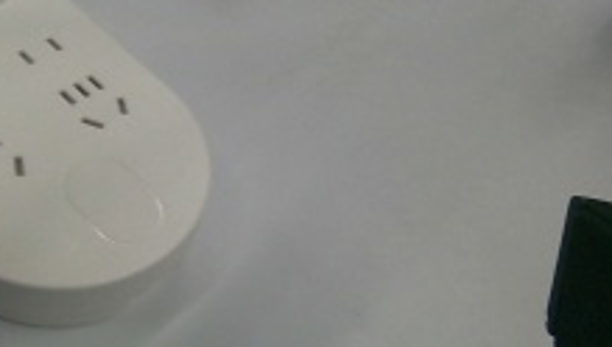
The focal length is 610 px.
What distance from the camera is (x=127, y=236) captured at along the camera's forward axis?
18.4 cm

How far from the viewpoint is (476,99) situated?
0.331 metres

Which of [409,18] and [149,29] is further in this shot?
[409,18]

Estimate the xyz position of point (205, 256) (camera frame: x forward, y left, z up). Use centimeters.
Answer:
(22.7, 3.9, -3.1)

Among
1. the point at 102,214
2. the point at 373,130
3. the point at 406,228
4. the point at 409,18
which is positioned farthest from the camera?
the point at 409,18

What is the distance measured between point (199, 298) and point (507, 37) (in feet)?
0.824

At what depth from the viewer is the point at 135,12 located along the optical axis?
288 millimetres

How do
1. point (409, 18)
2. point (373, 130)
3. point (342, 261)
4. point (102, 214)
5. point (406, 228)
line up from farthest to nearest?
point (409, 18) → point (373, 130) → point (406, 228) → point (342, 261) → point (102, 214)

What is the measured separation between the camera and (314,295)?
233 millimetres

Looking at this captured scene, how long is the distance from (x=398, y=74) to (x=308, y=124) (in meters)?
0.068

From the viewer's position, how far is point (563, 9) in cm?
41.0

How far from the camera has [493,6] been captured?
0.388m

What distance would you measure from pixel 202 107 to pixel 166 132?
5.8 cm

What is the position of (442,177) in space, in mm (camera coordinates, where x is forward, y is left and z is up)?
(291, -61, -2)

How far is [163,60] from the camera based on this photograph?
0.907 ft

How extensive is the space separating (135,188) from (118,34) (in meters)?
0.112

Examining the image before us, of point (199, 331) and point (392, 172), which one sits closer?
point (199, 331)

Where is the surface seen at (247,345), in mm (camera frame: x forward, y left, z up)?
(213, 21, -61)

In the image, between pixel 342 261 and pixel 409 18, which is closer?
pixel 342 261

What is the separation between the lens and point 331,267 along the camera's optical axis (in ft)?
0.796

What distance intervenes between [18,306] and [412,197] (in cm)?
17.1

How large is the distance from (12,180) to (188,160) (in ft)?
0.193

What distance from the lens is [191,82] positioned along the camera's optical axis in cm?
27.4
